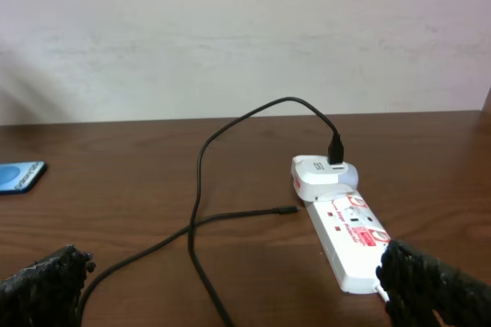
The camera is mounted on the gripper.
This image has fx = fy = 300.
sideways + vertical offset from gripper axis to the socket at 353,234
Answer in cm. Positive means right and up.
(12.6, -11.5)
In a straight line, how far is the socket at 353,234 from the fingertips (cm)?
24.1
